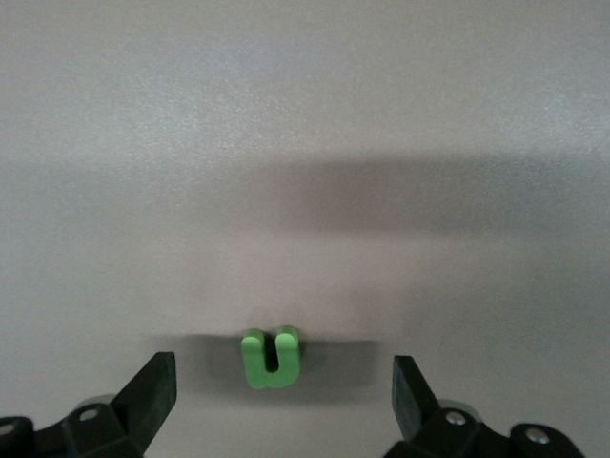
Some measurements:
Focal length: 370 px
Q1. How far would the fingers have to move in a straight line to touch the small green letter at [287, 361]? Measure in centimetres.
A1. 1.1 cm

